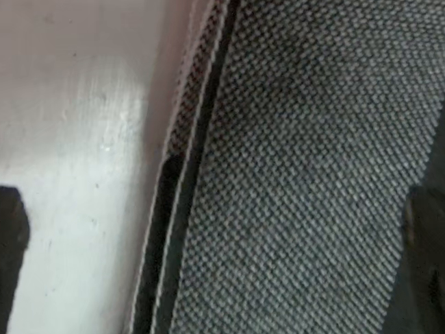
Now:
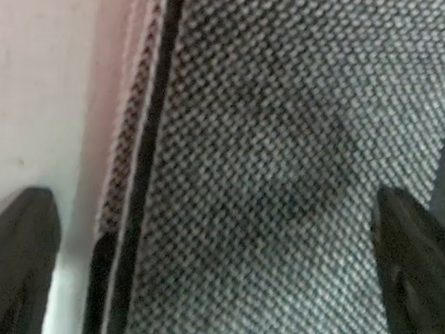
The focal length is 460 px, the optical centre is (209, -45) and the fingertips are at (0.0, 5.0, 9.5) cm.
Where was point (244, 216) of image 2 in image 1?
[281, 147]
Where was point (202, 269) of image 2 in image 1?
[248, 188]
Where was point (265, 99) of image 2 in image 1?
[303, 52]
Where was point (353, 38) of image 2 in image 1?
[374, 7]
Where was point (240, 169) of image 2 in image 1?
[281, 108]
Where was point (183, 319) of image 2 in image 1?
[231, 227]
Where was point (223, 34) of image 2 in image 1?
out of view
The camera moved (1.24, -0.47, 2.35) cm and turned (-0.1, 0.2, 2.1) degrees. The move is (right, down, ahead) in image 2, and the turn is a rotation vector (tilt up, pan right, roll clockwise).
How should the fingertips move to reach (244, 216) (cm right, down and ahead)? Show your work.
Same point in image 1: (281, 147)
Lens distortion: small
With the camera's turn undone = (281, 147) rotated by (0.1, -0.2, -2.1) degrees = (286, 143)
Parallax in y = 143 - 216 = -73 px
Pixels from centre = 143 - (-45) = 188 px
Depth = (focal length * move down - pixels from centre * move ahead) / parallax = (460 * (-0.47) - 188 * 2.35) / (-73) = (-216.2 - 441.8) / (-73) = -658 / (-73) = 9.0 cm
Right of the camera ~ 0.7 cm
Down from the camera ~ 4.8 cm
From the fingertips = (right, down, depth) - fingertips = (0.7, 4.8, 9.0) - (0.0, 5.0, 9.5) = (0.7, -0.2, -0.5) cm
Between the fingers? yes
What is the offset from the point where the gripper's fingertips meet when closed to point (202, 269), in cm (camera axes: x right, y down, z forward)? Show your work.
Same point in image 1: (248, 188)
Lens distortion: small
With the camera's turn undone = (248, 188) rotated by (0.1, -0.2, -2.1) degrees = (255, 185)
Parallax in y = 185 - 269 = -84 px
Pixels from centre = 185 - (-45) = 230 px
Depth = (focal length * move down - pixels from centre * move ahead) / parallax = (460 * (-0.47) - 230 * 2.35) / (-84) = (-216.2 - 540.5) / (-84) = -756.7 / (-84) = 9.0 cm
Right of the camera ~ -0.1 cm
Down from the camera ~ 5.8 cm
From the fingertips = (right, down, depth) - fingertips = (-0.1, 5.8, 9.0) - (0.0, 5.0, 9.5) = (-0.1, 0.8, -0.5) cm
Between the fingers? yes
